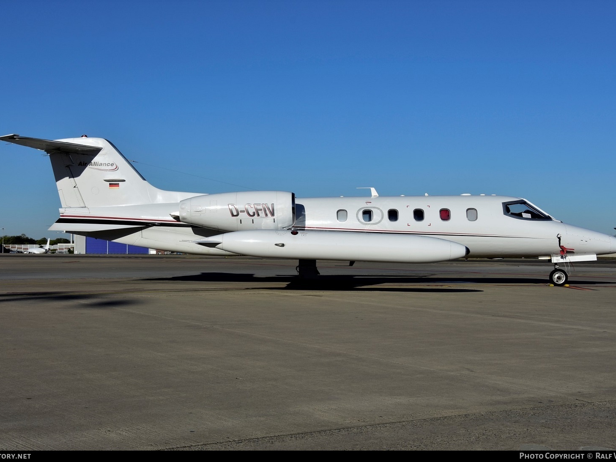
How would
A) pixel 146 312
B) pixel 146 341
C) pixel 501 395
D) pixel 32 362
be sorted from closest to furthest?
pixel 501 395 → pixel 32 362 → pixel 146 341 → pixel 146 312

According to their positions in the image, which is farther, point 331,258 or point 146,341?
point 331,258

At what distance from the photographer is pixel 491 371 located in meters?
7.07

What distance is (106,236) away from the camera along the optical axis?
20575 mm

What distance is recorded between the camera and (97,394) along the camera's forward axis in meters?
5.89

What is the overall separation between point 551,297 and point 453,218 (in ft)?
14.9

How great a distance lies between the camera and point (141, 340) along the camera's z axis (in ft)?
29.8

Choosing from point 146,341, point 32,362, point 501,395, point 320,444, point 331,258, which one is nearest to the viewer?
point 320,444

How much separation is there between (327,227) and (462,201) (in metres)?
4.84

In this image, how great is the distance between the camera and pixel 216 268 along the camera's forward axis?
116ft

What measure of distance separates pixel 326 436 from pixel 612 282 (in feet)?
73.0

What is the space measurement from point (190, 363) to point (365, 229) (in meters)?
13.1

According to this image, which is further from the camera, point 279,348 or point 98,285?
point 98,285

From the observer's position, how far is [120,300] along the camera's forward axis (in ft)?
48.8

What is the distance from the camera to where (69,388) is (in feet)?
20.1

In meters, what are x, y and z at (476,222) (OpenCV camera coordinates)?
(5.81, -0.28, 20.00)

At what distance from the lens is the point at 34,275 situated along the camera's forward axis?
26.2 m

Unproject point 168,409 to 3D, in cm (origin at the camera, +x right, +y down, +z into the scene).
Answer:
(-130, 165, 539)

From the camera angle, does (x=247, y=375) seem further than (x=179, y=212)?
No

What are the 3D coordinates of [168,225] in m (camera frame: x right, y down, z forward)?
(-4.81, -0.19, 20.09)

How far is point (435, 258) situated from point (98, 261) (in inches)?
1364

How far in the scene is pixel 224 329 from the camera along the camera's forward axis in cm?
1038

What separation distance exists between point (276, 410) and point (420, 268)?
31207mm
